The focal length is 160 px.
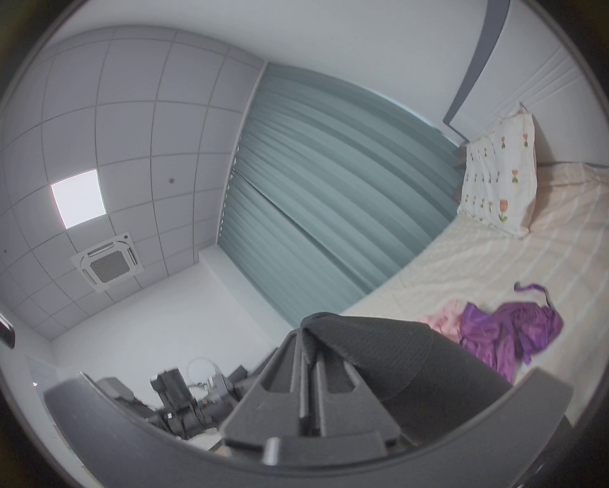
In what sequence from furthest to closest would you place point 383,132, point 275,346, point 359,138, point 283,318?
point 283,318, point 275,346, point 359,138, point 383,132

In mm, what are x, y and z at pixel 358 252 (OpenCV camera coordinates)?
(574, 87, 1673)

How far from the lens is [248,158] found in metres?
2.07

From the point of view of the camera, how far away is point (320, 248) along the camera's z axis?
1927 mm

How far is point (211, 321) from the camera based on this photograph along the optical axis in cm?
257.6

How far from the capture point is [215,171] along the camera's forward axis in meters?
2.12

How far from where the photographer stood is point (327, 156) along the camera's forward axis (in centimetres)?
149.7

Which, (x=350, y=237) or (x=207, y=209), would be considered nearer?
(x=350, y=237)

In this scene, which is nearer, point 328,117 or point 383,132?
point 383,132

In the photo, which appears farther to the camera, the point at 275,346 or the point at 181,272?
the point at 181,272

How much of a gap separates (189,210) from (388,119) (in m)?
2.81

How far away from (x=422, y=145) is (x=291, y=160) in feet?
4.30

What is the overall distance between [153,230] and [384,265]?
10.042ft

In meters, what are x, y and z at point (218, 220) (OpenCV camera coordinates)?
(-1.643, -0.450, 2.932)

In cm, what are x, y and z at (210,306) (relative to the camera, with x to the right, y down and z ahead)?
(-177.7, 116.2, 274.3)

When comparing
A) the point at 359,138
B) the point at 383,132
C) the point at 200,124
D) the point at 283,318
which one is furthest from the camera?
the point at 283,318

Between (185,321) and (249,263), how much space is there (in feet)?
5.23

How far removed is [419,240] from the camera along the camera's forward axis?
4.252 ft

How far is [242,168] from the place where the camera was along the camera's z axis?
219.3 cm

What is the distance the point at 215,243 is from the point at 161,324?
1.93 metres

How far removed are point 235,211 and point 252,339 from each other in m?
2.27

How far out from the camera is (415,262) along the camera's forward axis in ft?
3.32

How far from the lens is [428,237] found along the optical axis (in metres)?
1.24
